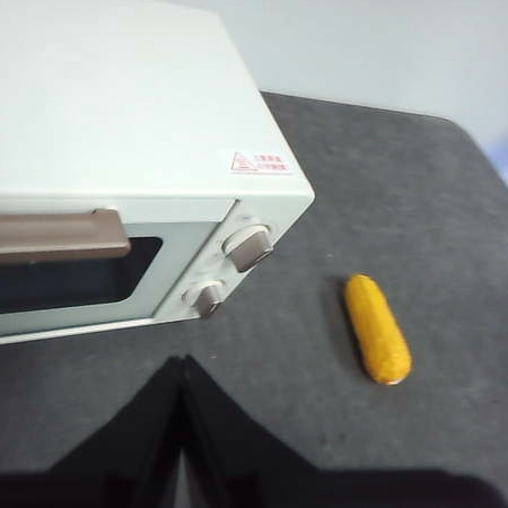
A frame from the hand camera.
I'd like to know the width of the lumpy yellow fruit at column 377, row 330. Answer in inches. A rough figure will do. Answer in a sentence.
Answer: The lumpy yellow fruit at column 377, row 330 measures 2 inches across.
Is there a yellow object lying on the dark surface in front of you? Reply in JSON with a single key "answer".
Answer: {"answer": "yes"}
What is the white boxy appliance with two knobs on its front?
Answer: A toaster oven
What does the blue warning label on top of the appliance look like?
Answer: The label is red and white, not blue.
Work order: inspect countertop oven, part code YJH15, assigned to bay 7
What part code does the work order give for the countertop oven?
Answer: YJH15
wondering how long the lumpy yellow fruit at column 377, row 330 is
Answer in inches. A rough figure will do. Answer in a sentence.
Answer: Taking its longest dimension, the lumpy yellow fruit at column 377, row 330 measures about 5 inches.
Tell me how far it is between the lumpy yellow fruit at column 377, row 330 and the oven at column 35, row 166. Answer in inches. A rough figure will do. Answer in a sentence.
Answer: In the real scene, the lumpy yellow fruit at column 377, row 330 and the oven at column 35, row 166 are separated by 16 inches, point to point.
